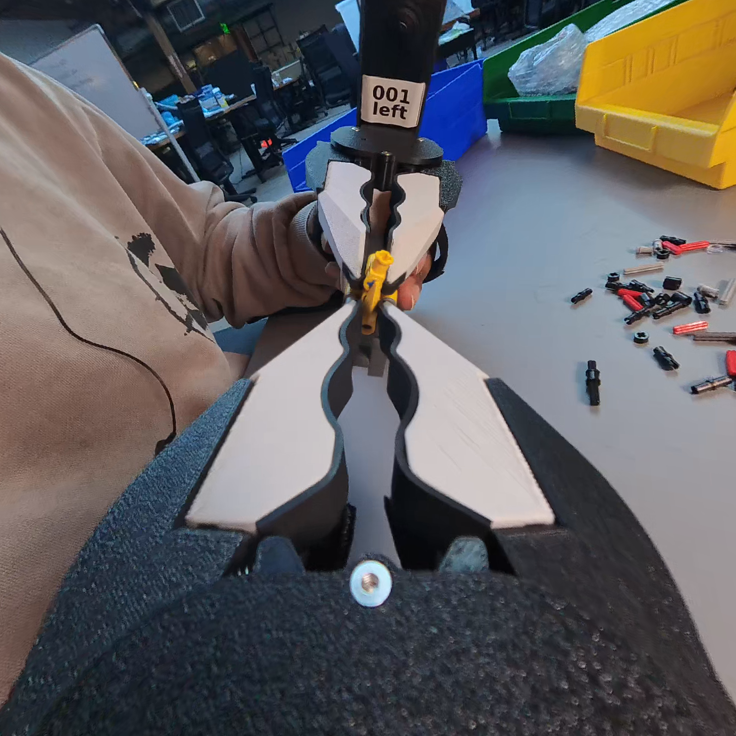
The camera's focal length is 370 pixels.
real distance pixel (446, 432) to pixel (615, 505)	3.2 cm
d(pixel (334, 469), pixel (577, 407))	18.1 cm
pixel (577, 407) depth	20.6 cm
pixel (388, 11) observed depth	18.4 cm
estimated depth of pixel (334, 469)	7.3 cm
